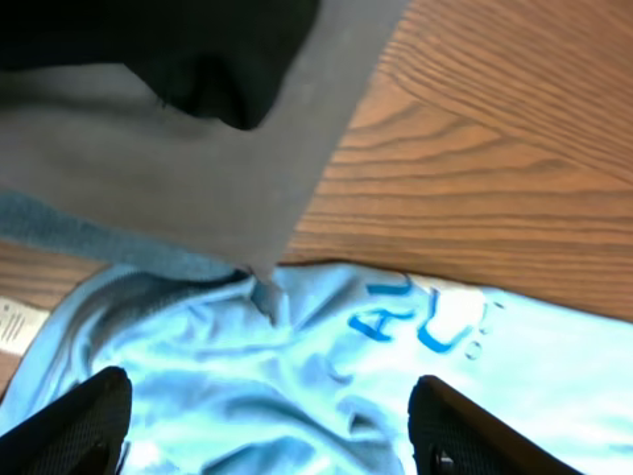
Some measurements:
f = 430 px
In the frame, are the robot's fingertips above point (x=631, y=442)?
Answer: Yes
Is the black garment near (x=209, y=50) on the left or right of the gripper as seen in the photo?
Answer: Left
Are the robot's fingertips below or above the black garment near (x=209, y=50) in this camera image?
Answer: Below
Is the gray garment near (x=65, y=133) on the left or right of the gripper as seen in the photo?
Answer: Left
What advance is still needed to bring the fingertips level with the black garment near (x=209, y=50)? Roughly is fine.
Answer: About 27 millimeters
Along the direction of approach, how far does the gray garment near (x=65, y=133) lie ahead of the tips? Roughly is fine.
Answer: About 38 millimeters
